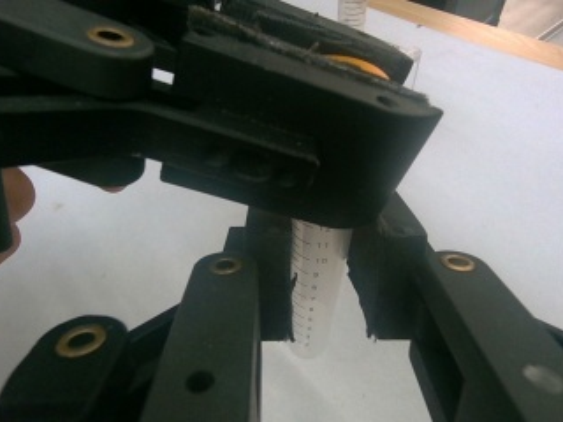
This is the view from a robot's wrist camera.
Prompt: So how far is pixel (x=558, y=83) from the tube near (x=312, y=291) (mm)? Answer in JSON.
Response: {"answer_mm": 343}

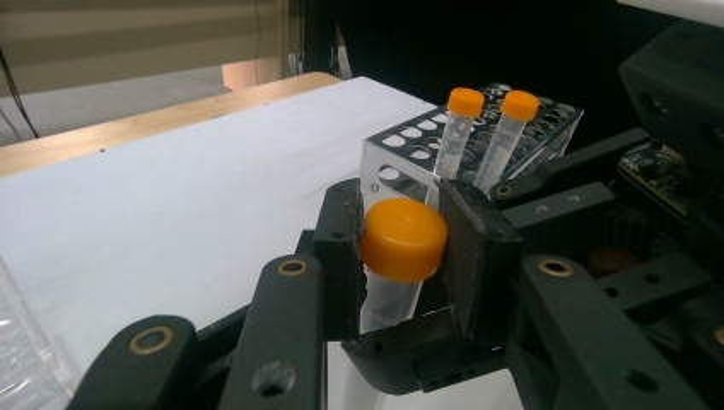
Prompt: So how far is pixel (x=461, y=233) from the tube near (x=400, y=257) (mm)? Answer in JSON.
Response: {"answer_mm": 16}

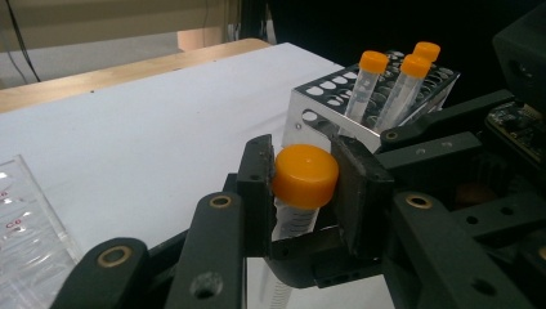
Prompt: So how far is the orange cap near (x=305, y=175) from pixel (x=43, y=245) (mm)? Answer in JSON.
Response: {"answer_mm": 132}

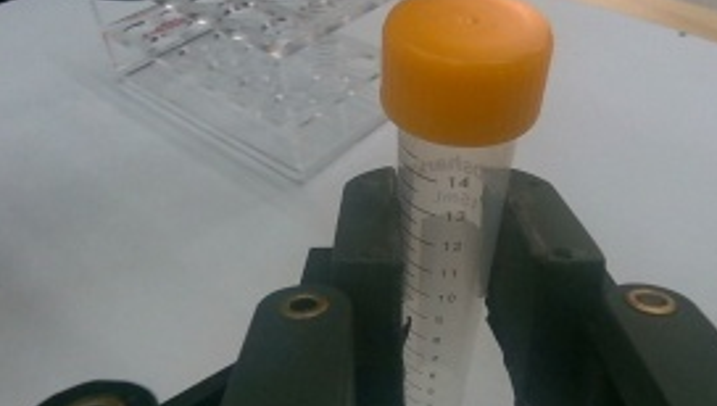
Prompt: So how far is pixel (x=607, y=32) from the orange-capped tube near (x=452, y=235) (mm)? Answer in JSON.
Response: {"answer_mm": 365}

